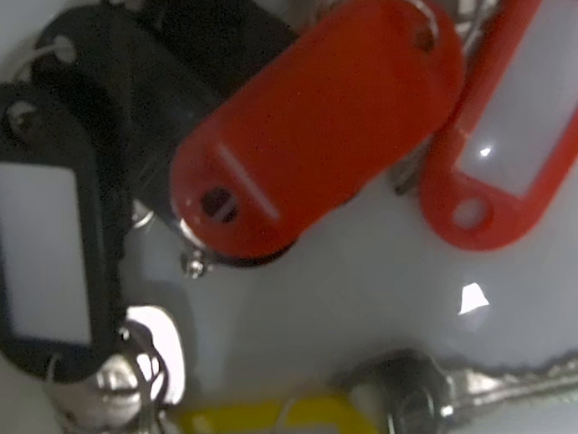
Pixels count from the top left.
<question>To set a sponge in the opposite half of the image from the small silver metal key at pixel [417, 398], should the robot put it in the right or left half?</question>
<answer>left</answer>
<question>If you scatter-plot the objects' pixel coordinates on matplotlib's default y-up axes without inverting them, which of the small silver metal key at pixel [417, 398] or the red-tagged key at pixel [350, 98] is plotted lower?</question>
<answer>the red-tagged key</answer>
